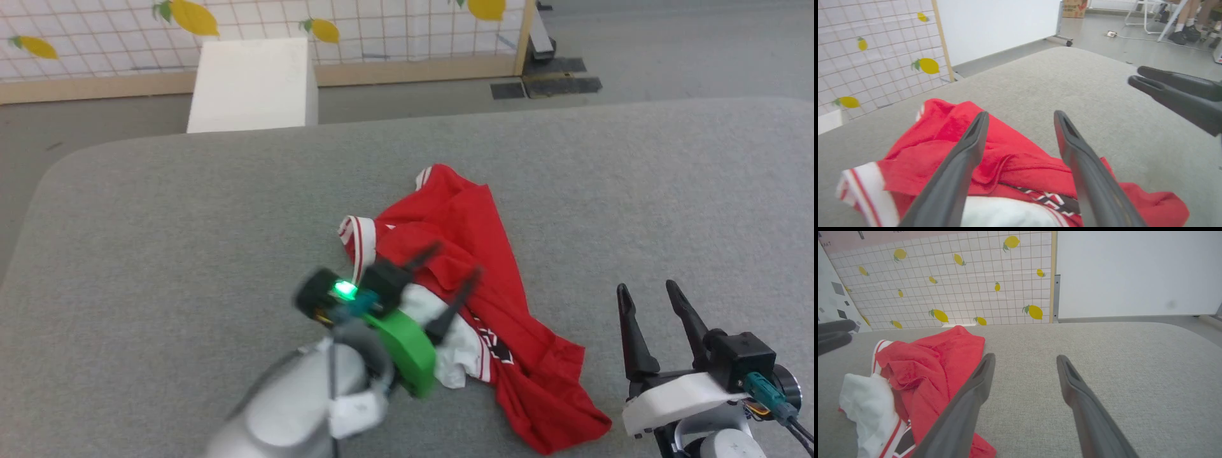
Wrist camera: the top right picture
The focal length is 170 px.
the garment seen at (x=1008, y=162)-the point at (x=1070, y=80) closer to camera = the garment seen at (x=1008, y=162)
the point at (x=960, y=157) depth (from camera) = 2.8 inches
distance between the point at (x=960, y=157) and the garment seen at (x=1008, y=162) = 4.8 inches
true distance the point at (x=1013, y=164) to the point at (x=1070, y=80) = 11.6 inches
